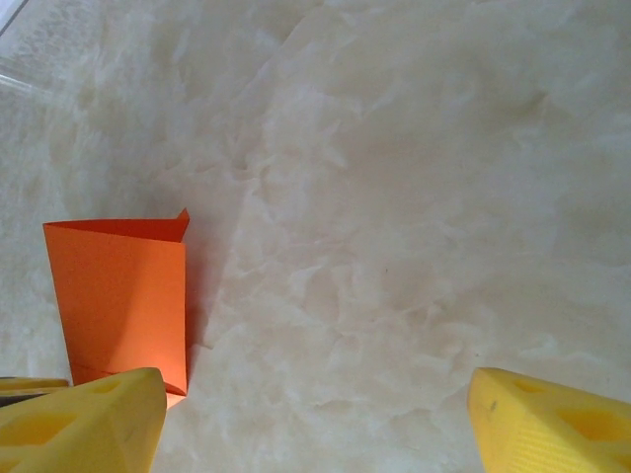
<question>How far does the paper at (x=123, y=296) lie from the point of view of this shot?</question>
<answer>9.3 inches</answer>
<question>What's nearer the camera in this picture, the spot at (x=172, y=207) or the spot at (x=458, y=238)?</question>
<answer>the spot at (x=458, y=238)</answer>
<question>how far past the spot at (x=602, y=160) is the spot at (x=121, y=179), depth-wise</question>
<answer>7.5 inches</answer>
<question>When you look at this photo, can you tell me which of the two, the spot at (x=601, y=366) or the spot at (x=355, y=262), is positioned farther away from the camera that took it?</question>
<answer>the spot at (x=355, y=262)</answer>
<question>What's the z-distance of the spot at (x=274, y=224) from the camera?</question>
<answer>8.4 inches</answer>
<question>How far is the spot at (x=355, y=262) to the spot at (x=458, y=238)?</question>
<answer>1.9 inches</answer>
<question>Give me the direct distance from the spot at (x=602, y=160) to the paper at (x=123, y=296).</question>
<answer>9.7 inches</answer>
